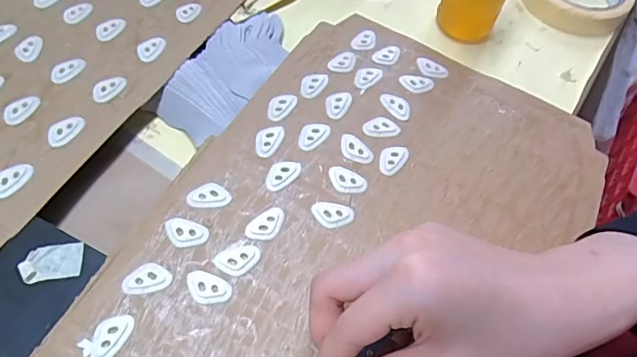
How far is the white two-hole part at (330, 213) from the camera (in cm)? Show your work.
Endpoints: (310, 209), (354, 215)
Actual size ≈ 2.7 cm
Size in the image = √((354 - 310)² + (215 - 209)²) = 44 px
Focal length ≈ 480 px
Distance from the camera = focal length × actual size / size in the image = 480 × 2.7 / 44 = 29.5 cm
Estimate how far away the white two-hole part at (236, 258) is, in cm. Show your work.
Endpoints: (219, 269), (258, 248)
Actual size ≈ 2.6 cm
Size in the image = √((258 - 219)² + (269 - 248)²) = 44 px
Distance from the camera = focal length × actual size / size in the image = 480 × 2.6 / 44 = 28.4 cm
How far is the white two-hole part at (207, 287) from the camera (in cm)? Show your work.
Endpoints: (186, 280), (231, 295)
Actual size ≈ 2.6 cm
Size in the image = √((231 - 186)² + (295 - 280)²) = 47 px
Distance from the camera = focal length × actual size / size in the image = 480 × 2.6 / 47 = 26.6 cm
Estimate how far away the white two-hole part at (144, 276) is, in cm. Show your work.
Endpoints: (121, 288), (172, 274)
Actual size ≈ 2.9 cm
Size in the image = √((172 - 121)² + (288 - 274)²) = 53 px
Distance from the camera = focal length × actual size / size in the image = 480 × 2.9 / 53 = 26.3 cm
